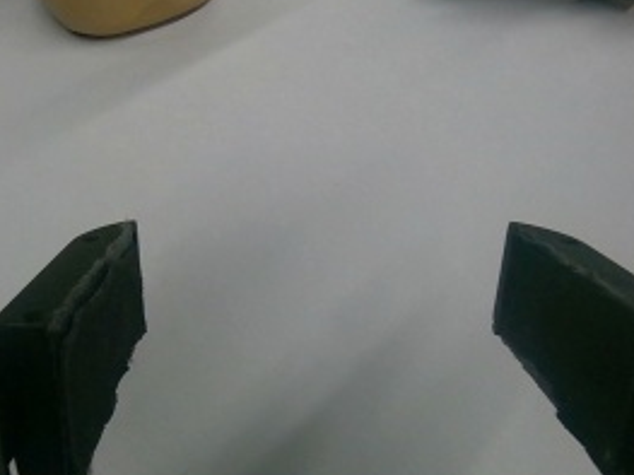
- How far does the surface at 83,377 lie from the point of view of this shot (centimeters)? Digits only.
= 7.1
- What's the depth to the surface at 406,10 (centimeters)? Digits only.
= 25.5
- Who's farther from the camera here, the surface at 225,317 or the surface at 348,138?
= surface at 348,138
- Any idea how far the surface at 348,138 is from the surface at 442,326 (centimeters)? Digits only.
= 8.2
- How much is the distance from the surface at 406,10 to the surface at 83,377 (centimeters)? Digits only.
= 23.8
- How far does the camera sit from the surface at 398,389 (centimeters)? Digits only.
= 15.6
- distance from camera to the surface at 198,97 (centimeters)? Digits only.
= 21.0
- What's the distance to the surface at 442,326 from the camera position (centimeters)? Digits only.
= 16.9
